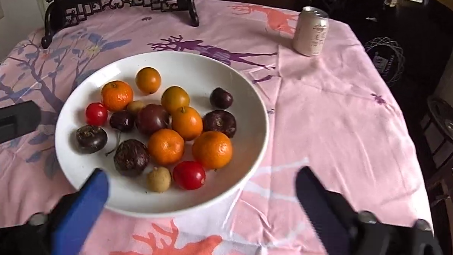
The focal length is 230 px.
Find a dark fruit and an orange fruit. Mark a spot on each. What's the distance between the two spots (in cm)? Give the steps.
Dark fruit: pixel (132, 157), depth: about 22.1 cm
Orange fruit: pixel (211, 148), depth: about 22.3 cm
Gap in the image plane: about 8.0 cm
Depth gap = 22.3 - 22.1 = 0.2 cm
Straight-line distance = sqrt(gap in the image plane^2 + depth gap^2) = sqrt(8.0^2 + 0.2^2) = 8.0 cm
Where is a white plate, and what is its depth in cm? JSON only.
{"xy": [197, 73], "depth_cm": 34.5}
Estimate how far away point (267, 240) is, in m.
0.188
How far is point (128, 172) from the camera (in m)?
0.220
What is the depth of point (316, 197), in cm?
8.6
